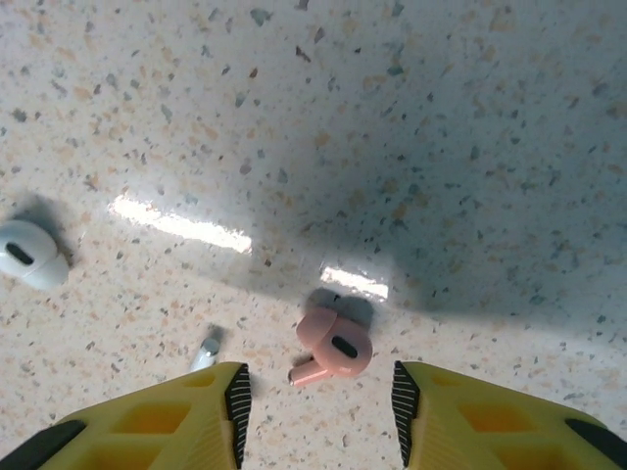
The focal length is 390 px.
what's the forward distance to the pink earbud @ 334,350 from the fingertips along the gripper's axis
1.3 centimetres
